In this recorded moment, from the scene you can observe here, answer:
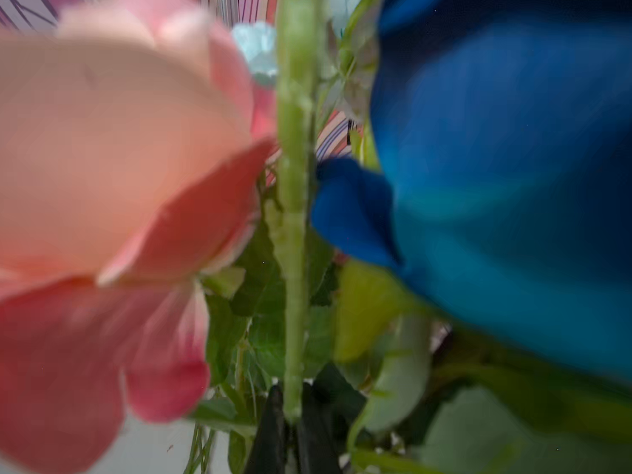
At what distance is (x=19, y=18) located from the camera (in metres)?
0.391

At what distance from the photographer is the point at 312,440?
0.069 metres

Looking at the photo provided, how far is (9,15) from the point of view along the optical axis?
1.251 ft

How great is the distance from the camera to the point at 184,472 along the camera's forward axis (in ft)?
1.280

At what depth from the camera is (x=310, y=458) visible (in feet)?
0.210

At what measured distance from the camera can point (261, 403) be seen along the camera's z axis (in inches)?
4.33

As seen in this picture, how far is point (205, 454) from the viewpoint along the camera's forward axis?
411 millimetres
